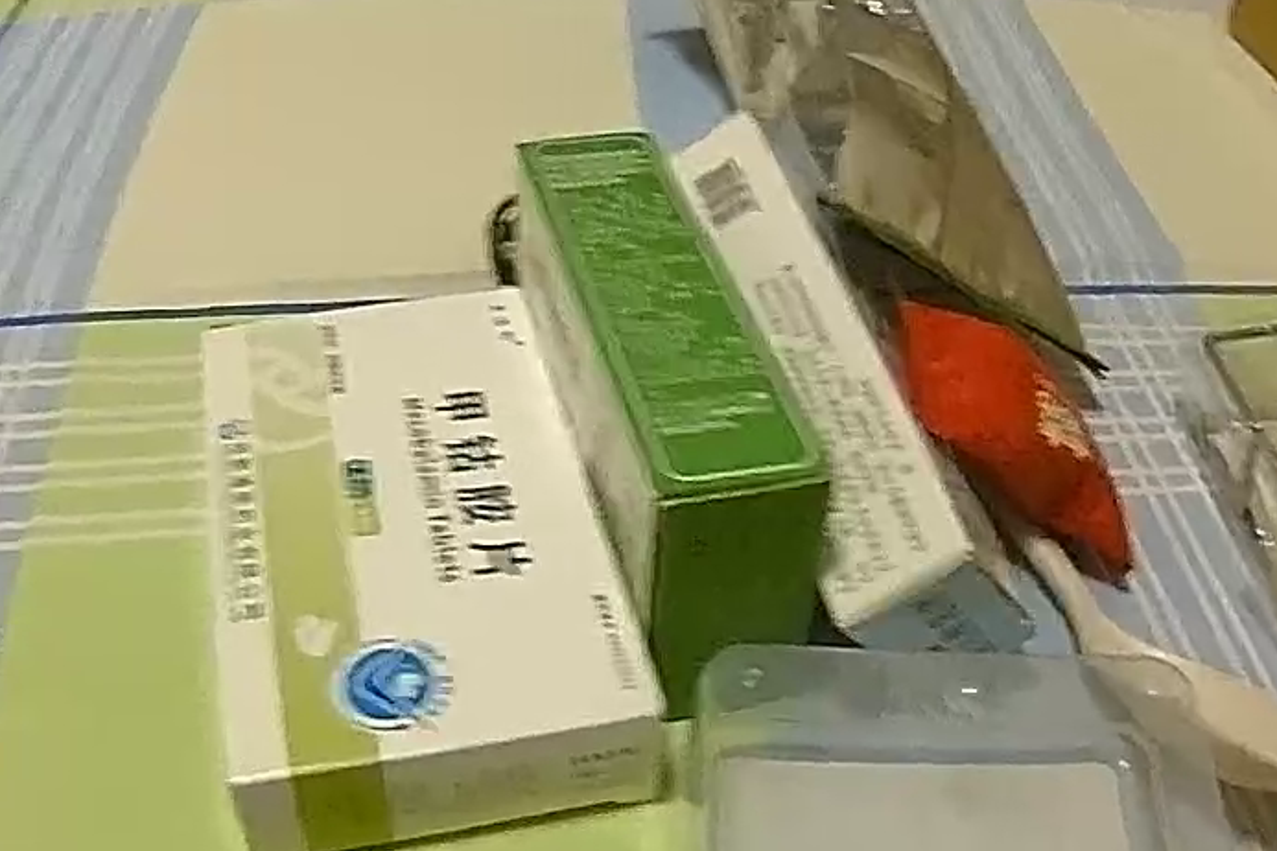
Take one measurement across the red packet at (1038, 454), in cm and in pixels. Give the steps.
Real span ~ 7.3 cm
Edge pixels: (900, 299), (1134, 561)
Apparent span = sqrt((1134 - 900)**2 + (561 - 299)**2) = 351 px
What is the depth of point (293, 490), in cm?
25.0
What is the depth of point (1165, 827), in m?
0.232
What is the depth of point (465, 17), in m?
0.422
